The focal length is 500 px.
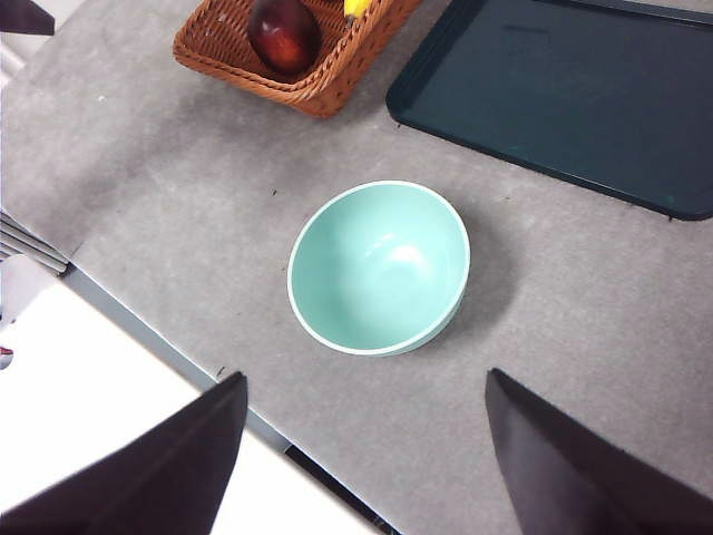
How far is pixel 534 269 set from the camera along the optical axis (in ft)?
1.104

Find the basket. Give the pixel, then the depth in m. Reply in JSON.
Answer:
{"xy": [322, 90], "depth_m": 0.395}

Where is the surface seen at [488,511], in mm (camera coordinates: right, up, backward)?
(70, -139, -287)

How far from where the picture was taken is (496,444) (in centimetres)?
11.4

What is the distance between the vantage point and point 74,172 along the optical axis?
537 mm

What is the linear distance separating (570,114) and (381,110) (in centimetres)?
15.4

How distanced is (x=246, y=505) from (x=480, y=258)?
0.230 metres

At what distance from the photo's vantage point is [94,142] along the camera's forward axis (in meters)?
0.547

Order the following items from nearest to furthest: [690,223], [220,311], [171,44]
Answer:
[690,223] → [220,311] → [171,44]

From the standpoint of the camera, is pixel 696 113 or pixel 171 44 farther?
pixel 171 44

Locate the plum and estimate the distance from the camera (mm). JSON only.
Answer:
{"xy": [284, 35], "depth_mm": 438}

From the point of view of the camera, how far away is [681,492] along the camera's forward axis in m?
0.072

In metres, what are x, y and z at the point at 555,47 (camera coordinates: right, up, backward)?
(0.151, 0.174, -0.401)

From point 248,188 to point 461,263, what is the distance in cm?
22.6

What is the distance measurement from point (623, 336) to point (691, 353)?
35 mm

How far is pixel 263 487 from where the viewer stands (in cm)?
33.7

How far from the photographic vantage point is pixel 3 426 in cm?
42.5

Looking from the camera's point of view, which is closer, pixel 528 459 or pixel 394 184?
pixel 528 459

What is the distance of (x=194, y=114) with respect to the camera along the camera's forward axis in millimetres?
514
